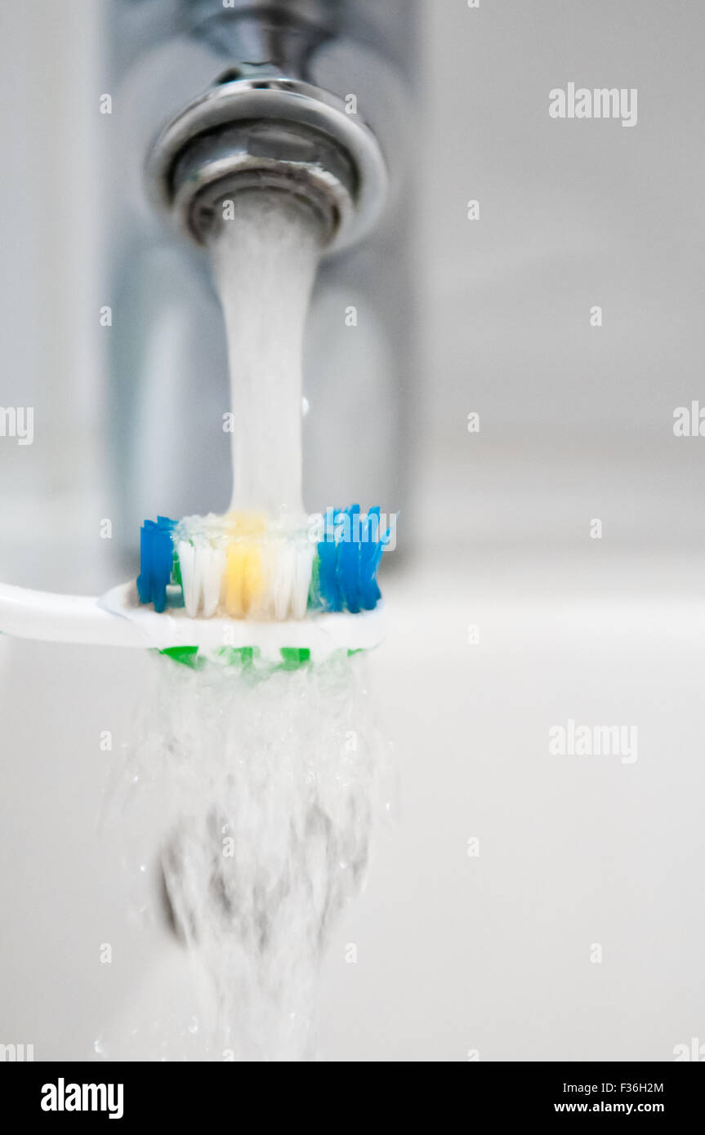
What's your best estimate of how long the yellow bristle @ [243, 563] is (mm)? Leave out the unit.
12

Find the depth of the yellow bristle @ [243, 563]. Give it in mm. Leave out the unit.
128

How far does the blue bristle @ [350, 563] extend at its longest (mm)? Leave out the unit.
12

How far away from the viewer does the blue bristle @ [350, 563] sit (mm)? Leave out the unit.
129

